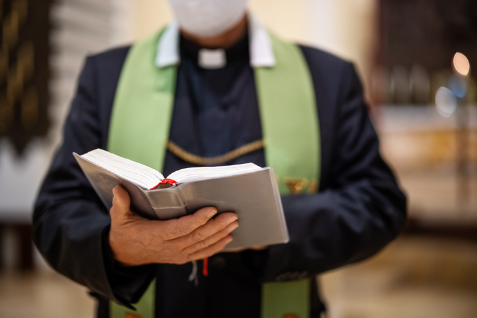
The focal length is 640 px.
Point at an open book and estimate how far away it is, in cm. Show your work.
Position in the image: (196, 194)
Opposite edges: (77, 160), (282, 214)
Span in pixels = √((282 - 77)² + (214 - 160)²) = 212 px
Physical span ≈ 25.0 cm
Distance = focal length · physical span / span in pixels = 640 · 25.0 / 212 = 75.5 cm
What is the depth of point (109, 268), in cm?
86.4
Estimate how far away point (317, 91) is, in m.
1.07
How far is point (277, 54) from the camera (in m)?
1.10
